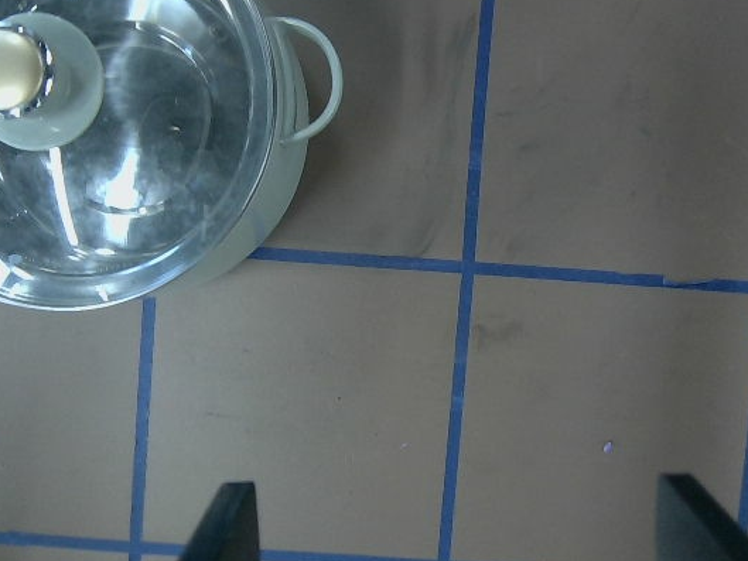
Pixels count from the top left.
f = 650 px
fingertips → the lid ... 27 centimeters
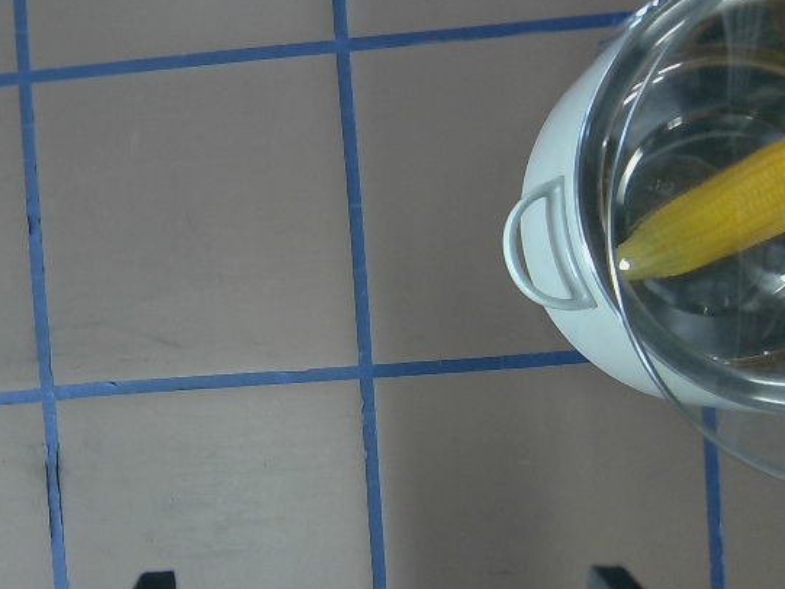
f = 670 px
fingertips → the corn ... 34 centimeters
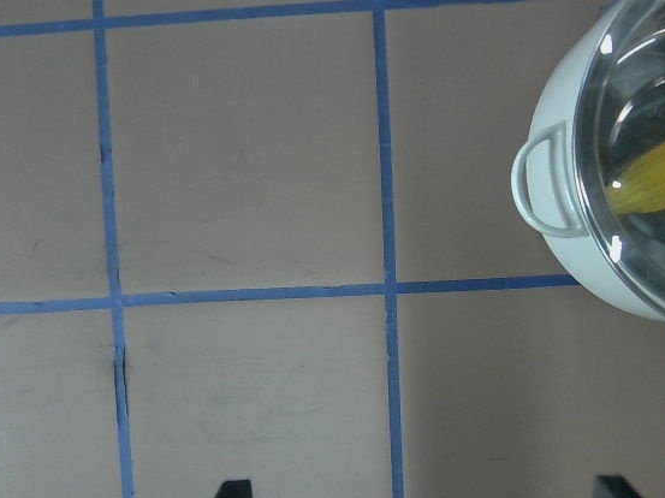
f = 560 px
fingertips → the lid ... 32 centimeters
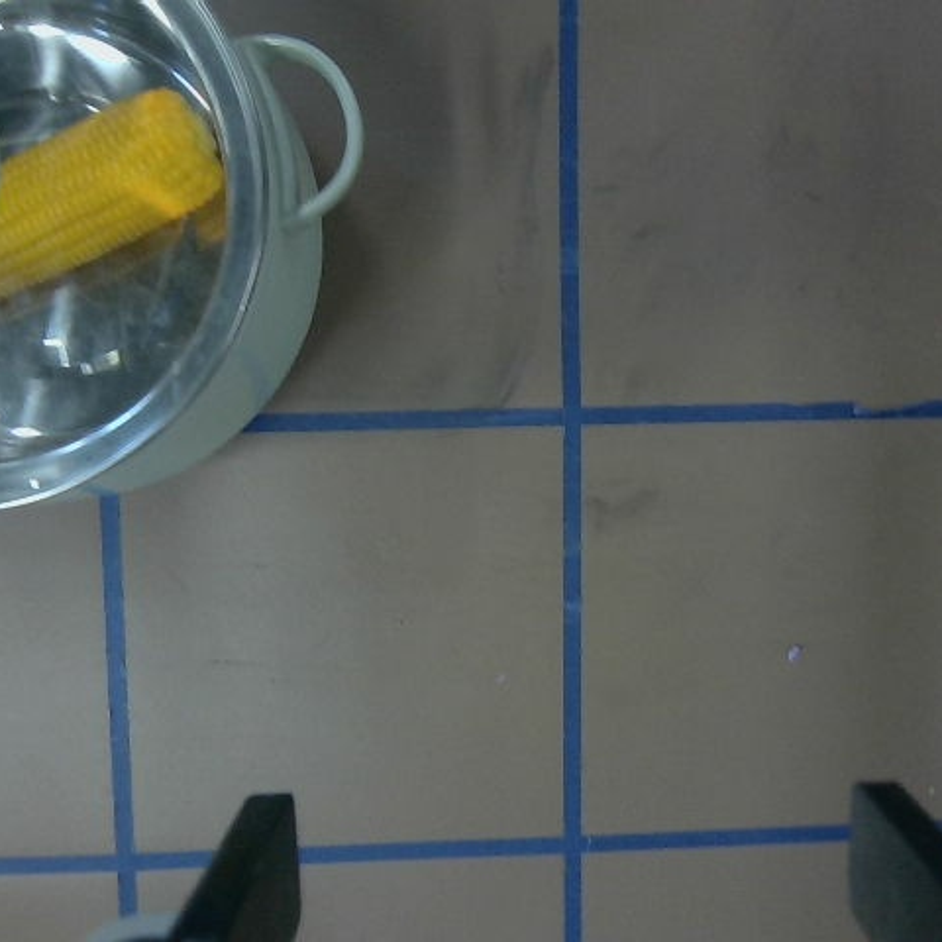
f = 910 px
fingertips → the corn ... 30 centimeters
